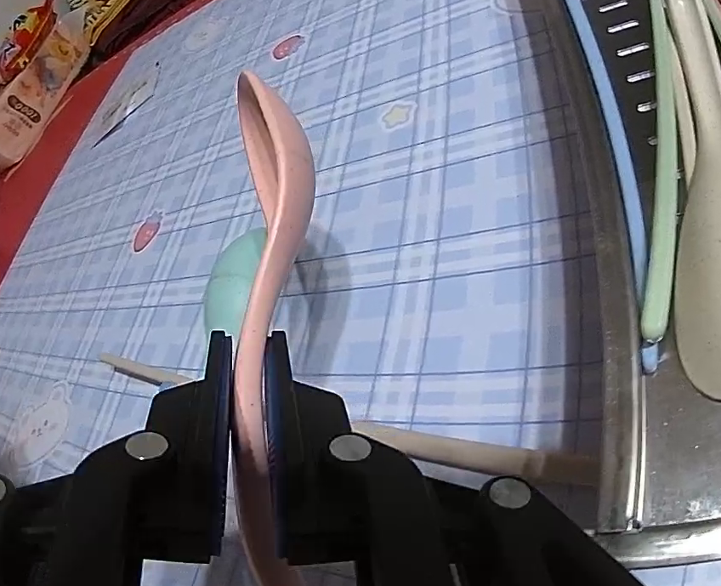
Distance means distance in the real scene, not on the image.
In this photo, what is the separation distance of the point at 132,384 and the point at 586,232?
21.2cm

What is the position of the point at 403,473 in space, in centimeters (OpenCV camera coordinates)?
(0.8, 2.9, 8.1)

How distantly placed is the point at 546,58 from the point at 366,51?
11.6 cm

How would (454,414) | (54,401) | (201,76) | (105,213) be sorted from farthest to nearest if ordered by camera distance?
(201,76) → (105,213) → (54,401) → (454,414)

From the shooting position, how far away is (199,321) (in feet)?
0.78

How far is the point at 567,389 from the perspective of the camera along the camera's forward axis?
13.9 cm

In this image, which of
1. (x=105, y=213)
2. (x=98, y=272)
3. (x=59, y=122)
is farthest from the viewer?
(x=59, y=122)

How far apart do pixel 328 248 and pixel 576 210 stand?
101mm

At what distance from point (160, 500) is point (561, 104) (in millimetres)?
187

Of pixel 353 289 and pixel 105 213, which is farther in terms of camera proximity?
pixel 105 213

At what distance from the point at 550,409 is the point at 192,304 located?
0.17 meters

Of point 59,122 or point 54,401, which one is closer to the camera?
point 54,401

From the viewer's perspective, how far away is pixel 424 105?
0.741 feet

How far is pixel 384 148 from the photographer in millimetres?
227

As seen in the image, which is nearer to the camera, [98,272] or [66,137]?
[98,272]

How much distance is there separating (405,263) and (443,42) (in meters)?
0.13

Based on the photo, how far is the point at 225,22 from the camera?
42.9 cm

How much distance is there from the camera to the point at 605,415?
0.09 m

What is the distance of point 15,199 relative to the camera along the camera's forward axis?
0.54 meters

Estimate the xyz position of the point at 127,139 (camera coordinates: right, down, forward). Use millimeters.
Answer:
(-202, -133, 412)

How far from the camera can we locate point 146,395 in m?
0.23

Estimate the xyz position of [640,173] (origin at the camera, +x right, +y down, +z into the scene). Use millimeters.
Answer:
(95, -34, 153)

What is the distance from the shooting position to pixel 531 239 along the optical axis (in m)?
0.17
